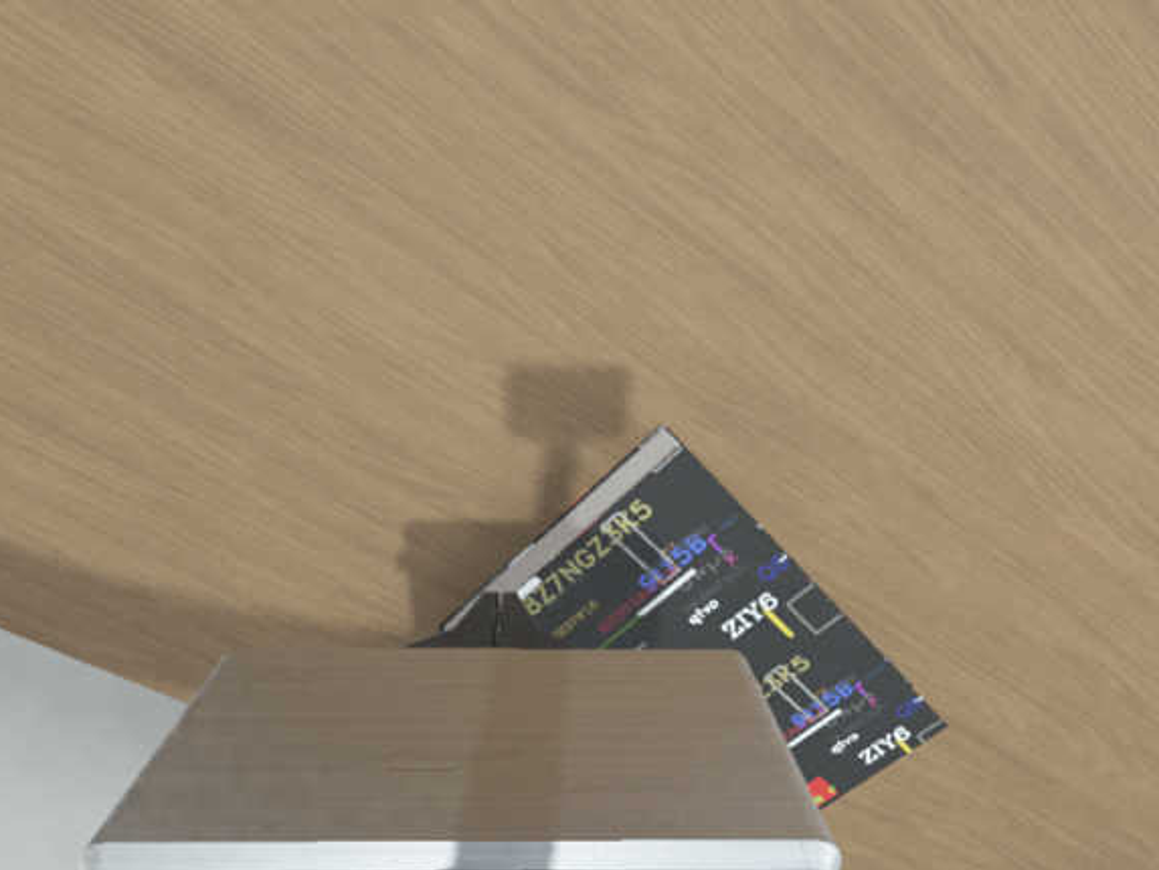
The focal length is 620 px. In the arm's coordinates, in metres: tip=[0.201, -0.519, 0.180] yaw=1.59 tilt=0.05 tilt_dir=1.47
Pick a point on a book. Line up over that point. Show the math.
Book: at (717, 591)
Spot straight below the gripper: (502, 461)
Offset right in the image ≈ 0.101 m
Offset up in the image ≈ -0.056 m
Image right, in the arm's axes = (cos(yaw), sin(yaw)) = (cos(1.59), sin(1.59)) = (-0.019, 1.000)
Image up, in the arm's axes = (-sin(yaw), cos(yaw)) = (-1.000, -0.019)
Move = offset right × image right + offset up × image up = 0.101 × (-0.019, 1.000) + (-0.056) × (-1.000, -0.019) = (0.054, 0.102) m
New position = tip + move = (0.201, -0.519) + (0.054, 0.102) = (0.255, -0.417) m
Length of the move = √(0.054² + 0.102²) = 0.115 m
Lined up already (within 0.02 m)? 0.115 ≥ 0.02, so no
